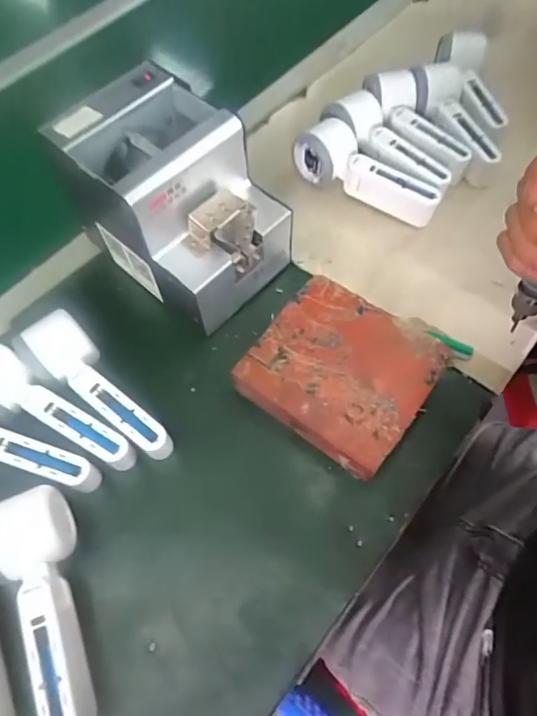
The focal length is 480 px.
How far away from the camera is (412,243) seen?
504 millimetres

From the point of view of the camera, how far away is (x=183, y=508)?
39.2 centimetres

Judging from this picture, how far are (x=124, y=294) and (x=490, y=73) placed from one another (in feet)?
1.664

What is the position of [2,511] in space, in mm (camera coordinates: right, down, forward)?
(-199, 115, 362)

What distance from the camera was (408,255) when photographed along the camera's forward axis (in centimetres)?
49.9

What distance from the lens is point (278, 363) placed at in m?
0.411

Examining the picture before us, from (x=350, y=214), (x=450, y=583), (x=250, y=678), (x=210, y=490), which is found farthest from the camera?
(x=350, y=214)

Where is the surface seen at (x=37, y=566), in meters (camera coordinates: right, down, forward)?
(-0.166, 0.150, 0.348)

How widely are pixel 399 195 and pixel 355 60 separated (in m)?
0.301

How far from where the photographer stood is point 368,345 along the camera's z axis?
0.411 metres

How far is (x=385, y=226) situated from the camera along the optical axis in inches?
20.51

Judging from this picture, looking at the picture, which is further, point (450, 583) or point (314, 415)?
point (450, 583)

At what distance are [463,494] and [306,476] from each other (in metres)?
0.233

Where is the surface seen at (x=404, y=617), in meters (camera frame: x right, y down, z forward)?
(0.135, 0.257, 0.479)

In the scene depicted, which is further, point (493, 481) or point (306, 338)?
point (493, 481)

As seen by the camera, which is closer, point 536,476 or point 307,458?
point 307,458

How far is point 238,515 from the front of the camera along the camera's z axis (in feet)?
1.284

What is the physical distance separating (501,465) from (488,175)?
0.319 meters

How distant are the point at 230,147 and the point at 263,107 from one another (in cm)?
28.9

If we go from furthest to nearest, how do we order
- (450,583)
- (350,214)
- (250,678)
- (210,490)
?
(350,214)
(450,583)
(210,490)
(250,678)

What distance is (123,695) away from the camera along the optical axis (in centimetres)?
33.8

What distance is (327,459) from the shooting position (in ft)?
1.341
